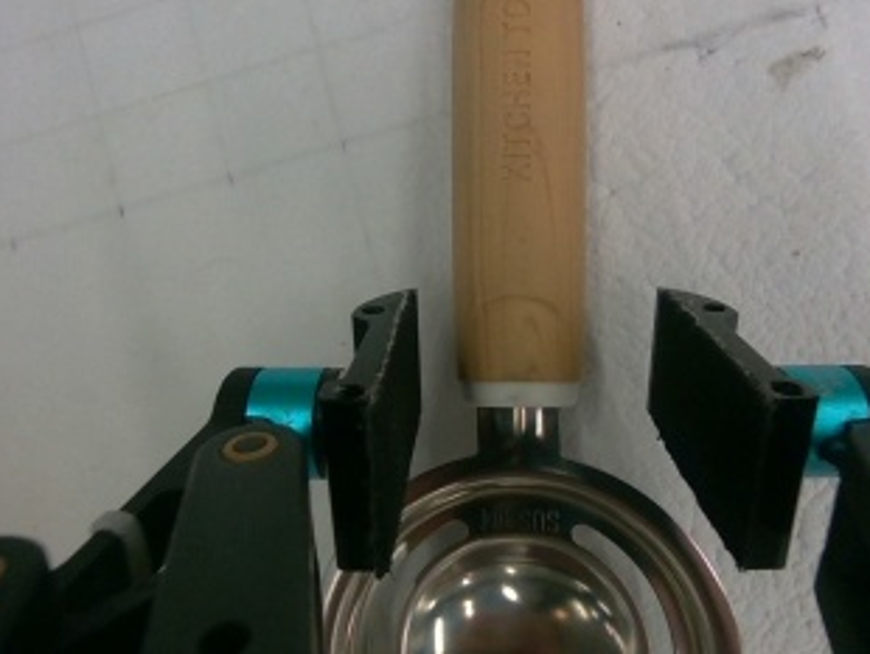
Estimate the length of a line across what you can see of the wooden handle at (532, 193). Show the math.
Physical span ~ 2.1 cm
Opposite edges: (456, 193), (582, 193)
Apparent span = 582 - 456 = 126 px
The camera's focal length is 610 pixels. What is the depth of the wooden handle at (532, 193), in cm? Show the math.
Depth = focal length * physical span / apparent span = 610 * 2.1 / 126 = 10.2 cm
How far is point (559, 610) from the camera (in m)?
0.088
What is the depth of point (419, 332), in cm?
11.7
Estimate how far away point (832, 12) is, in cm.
11.4
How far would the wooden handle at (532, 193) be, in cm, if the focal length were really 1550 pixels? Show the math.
Depth = focal length * physical span / apparent span = 1550 * 2.1 / 126 = 25.8 cm
